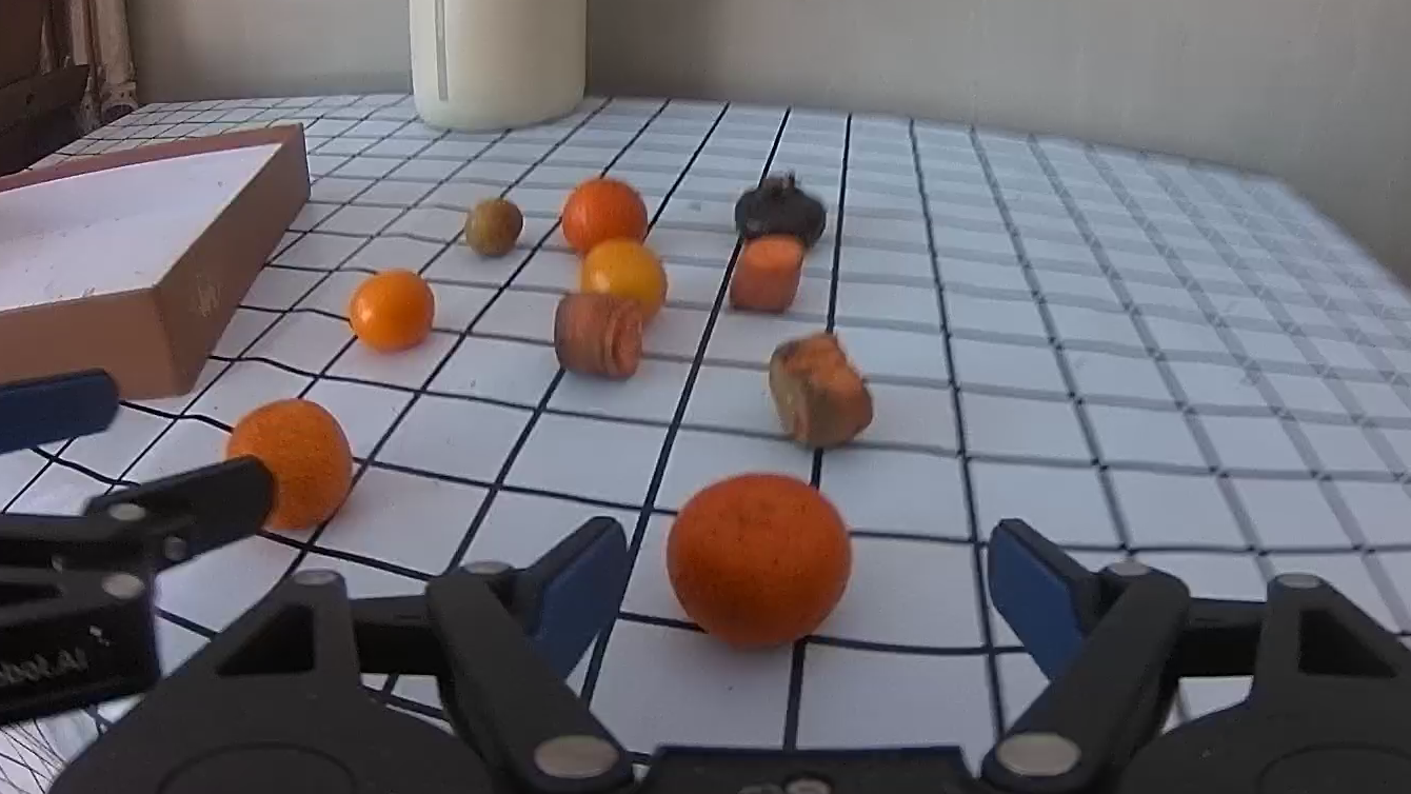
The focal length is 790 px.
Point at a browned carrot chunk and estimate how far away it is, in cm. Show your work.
Position in the image: (819, 394)
Edge pixels: (801, 339), (838, 444)
Span in the image = sqrt((838 - 801)^2 + (444 - 339)^2) = 111 px
True span: about 3.5 cm
Depth = focal length * true span / span in the image = 790 * 3.5 / 111 = 24.9 cm
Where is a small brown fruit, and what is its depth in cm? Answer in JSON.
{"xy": [492, 222], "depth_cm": 34.1}
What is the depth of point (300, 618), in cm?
7.3
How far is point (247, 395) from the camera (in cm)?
24.4
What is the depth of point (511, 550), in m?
0.203
